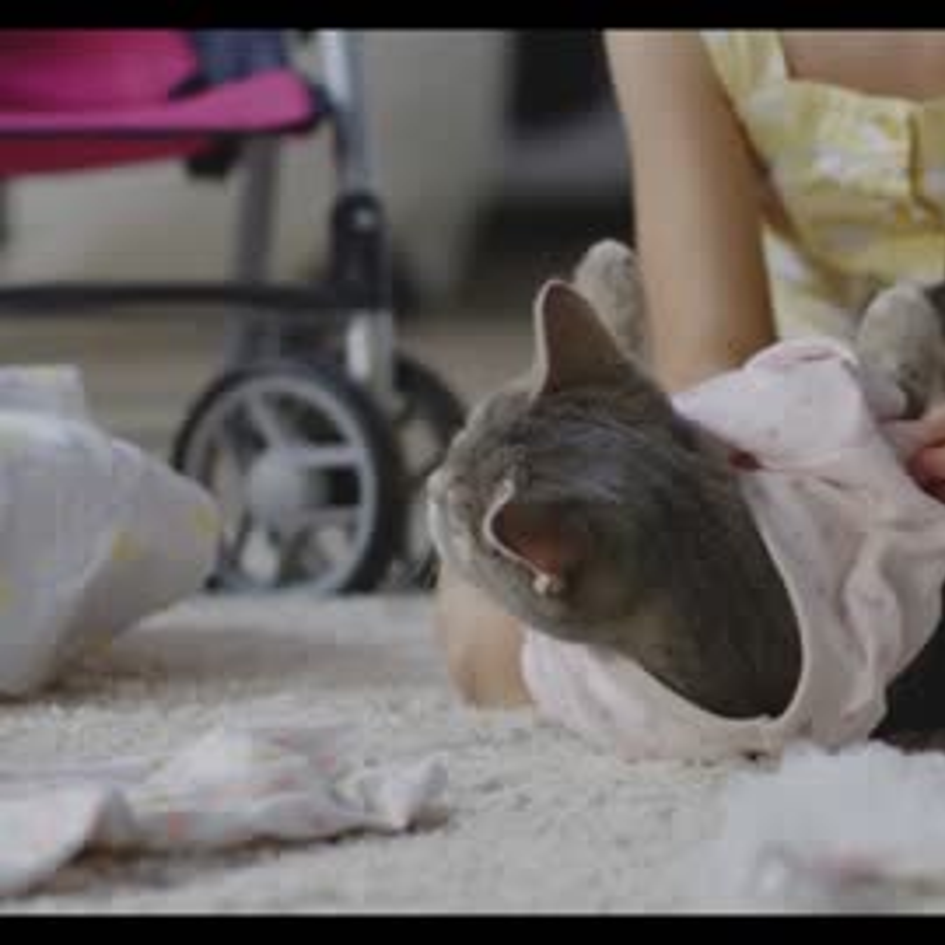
Prompt: the pink fabric on cat at (817, 551), width
Give it in m.
Response: Best guess: 0.23 metres.

Prompt: Depth comparison between the yellow floral top at (915, 180) and the gray tabby cat at (673, 488): which is farther?
Response: That's the yellow floral top.

